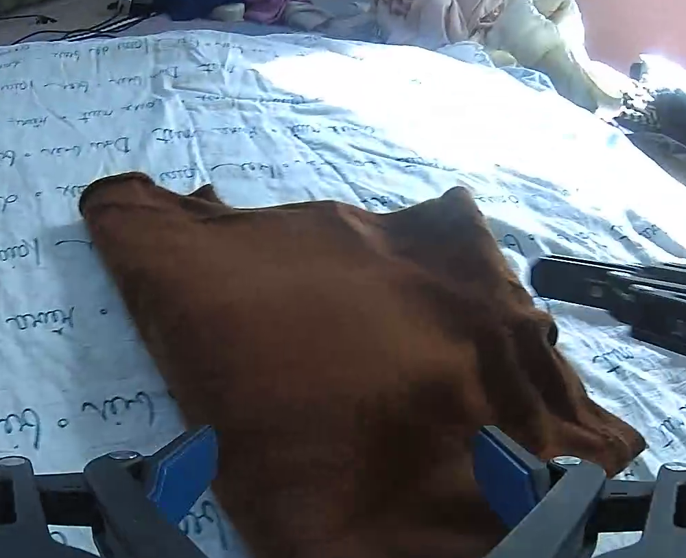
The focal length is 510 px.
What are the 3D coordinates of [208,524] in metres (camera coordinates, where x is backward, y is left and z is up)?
(-0.194, 0.058, -0.103)

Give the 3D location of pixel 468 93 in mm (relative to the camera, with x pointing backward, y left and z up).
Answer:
(-643, -168, 251)

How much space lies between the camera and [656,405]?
29.9 centimetres

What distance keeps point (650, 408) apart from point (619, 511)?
0.270 meters

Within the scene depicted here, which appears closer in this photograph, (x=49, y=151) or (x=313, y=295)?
(x=313, y=295)

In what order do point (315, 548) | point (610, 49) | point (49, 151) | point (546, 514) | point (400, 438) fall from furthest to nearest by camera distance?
point (610, 49)
point (49, 151)
point (400, 438)
point (315, 548)
point (546, 514)

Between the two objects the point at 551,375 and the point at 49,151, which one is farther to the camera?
the point at 49,151

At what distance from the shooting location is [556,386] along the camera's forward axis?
24.4 centimetres

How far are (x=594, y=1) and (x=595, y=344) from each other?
203.9 cm

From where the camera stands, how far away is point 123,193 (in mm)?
318

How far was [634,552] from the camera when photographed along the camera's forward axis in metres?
0.058

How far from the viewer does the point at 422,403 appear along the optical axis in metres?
0.224

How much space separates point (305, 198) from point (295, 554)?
0.287 metres

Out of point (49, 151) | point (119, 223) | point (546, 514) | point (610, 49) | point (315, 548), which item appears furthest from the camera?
point (610, 49)

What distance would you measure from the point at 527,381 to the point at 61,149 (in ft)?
1.327

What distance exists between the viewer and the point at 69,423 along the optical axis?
21.3 cm

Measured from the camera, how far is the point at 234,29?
92.2 cm

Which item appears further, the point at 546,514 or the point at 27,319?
the point at 27,319

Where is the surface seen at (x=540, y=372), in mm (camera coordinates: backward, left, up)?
(-249, -103, -47)

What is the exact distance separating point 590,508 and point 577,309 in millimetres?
310

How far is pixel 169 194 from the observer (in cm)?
33.4

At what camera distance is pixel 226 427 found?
0.204m

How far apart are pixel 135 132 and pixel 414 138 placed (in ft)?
0.918
